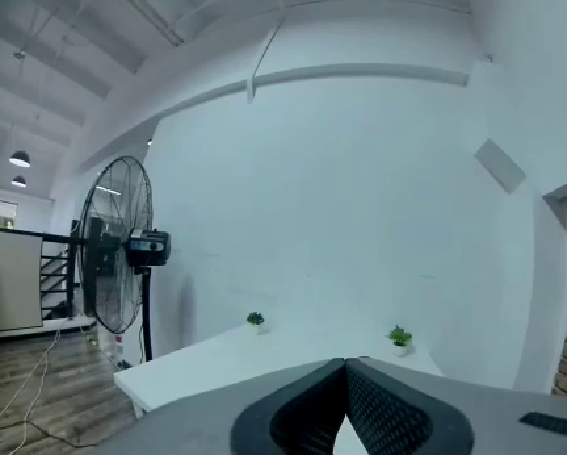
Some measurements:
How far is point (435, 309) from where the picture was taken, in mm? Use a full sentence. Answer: Point (435, 309) sits 537 mm from the camera.
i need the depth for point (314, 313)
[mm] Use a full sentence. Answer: In camera coordinates, point (314, 313) has a depth of 728 mm.
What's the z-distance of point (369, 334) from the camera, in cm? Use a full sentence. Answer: Relative to the camera, point (369, 334) sits at a depth of 61.8 cm.
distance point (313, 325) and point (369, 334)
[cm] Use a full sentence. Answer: A string stretched from point (313, 325) to point (369, 334) would measure 22.7 cm.
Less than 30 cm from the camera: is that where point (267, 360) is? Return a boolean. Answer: False
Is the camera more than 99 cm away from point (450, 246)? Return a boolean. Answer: False
